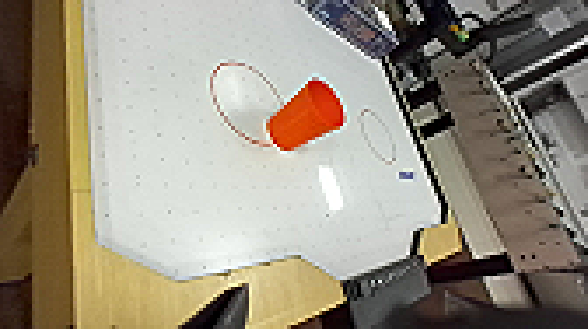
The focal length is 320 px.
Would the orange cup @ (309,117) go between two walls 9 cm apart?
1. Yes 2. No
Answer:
1. Yes
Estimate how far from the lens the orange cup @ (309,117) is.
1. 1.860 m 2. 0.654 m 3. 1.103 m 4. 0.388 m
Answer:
4. 0.388 m
